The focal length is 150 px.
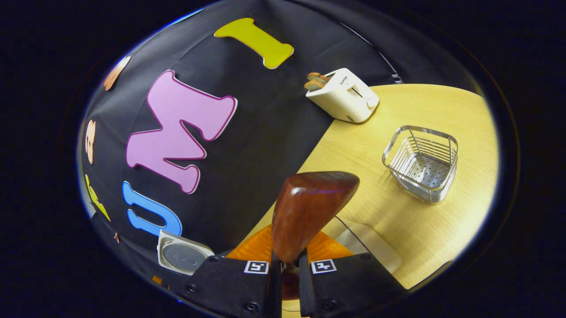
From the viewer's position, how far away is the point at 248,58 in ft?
0.981

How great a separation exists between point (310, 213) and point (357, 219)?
0.261 m

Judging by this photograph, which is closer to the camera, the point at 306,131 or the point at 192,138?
the point at 192,138

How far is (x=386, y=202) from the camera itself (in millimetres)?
215

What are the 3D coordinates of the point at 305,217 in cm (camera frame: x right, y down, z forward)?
(1.0, 3.1, 6.4)

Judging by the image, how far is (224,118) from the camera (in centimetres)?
34.7

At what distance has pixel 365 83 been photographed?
0.427m

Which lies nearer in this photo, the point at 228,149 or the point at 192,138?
the point at 192,138

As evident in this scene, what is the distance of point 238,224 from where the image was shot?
21.57 inches

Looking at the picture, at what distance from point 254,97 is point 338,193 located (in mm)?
401

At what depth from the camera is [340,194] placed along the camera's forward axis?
2.52 inches

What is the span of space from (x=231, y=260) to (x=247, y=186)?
1.423 ft

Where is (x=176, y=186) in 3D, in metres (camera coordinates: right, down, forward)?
(-0.350, 0.087, 0.354)

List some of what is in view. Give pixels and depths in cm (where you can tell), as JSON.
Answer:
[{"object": "wooden table", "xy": [442, 221]}, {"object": "wooden spoon", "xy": [309, 212], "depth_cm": 6.3}, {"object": "toaster", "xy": [342, 95], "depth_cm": 29.4}, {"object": "chopstick holder", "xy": [421, 161]}]

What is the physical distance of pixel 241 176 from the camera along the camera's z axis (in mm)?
455

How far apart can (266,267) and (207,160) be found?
39.2cm

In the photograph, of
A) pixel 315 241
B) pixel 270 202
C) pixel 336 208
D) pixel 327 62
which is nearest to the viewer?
pixel 336 208

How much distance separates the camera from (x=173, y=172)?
1.096 feet
